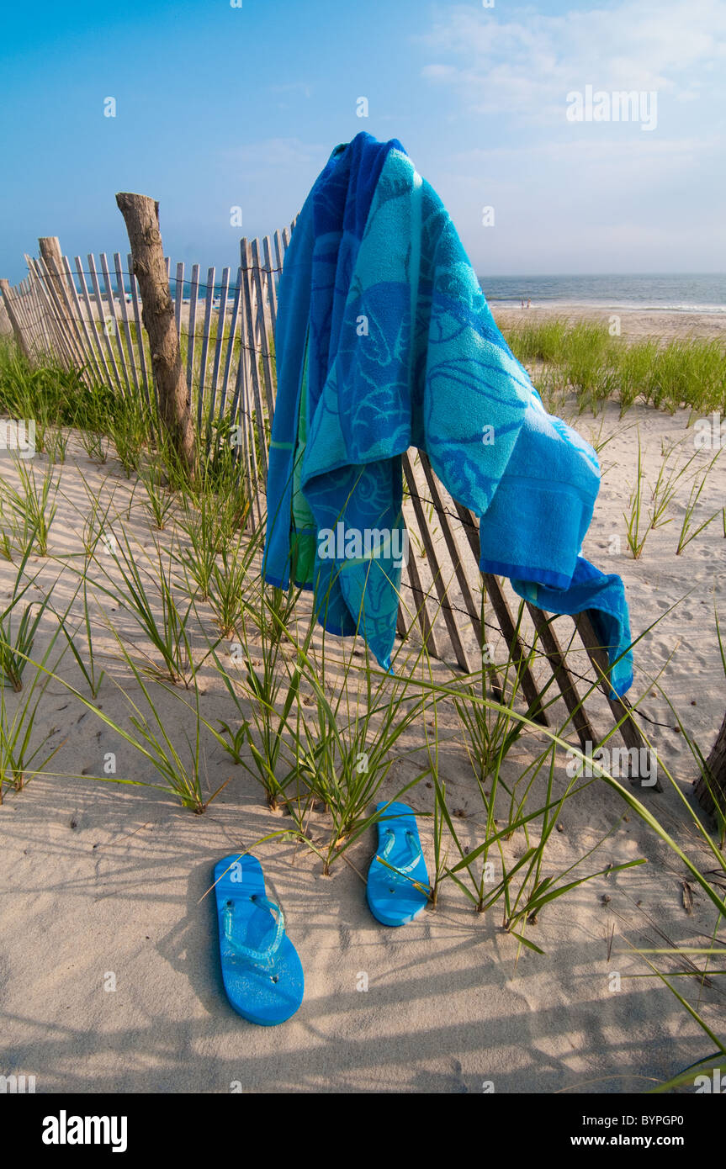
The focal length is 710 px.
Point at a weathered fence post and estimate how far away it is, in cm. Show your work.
Location: (161, 320)
Edge pixels: (135, 194), (191, 475)
Apparent size = sqrt((191 - 135)^2 + (475 - 194)^2) = 287 px
True size ≈ 92.7 cm
Depth = focal length * true size / apparent size = 710 * 92.7 / 287 = 229.3 cm
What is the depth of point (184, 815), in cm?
126.4
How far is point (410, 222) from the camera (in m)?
1.068
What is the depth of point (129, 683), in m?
1.513
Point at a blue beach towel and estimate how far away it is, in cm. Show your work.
Location: (408, 390)
Edge pixels: (320, 176), (614, 690)
Apparent size = sqrt((614 - 320)^2 + (690 - 176)^2) = 592 px
True size ≈ 91.3 cm
Depth = focal length * true size / apparent size = 710 * 91.3 / 592 = 109.5 cm
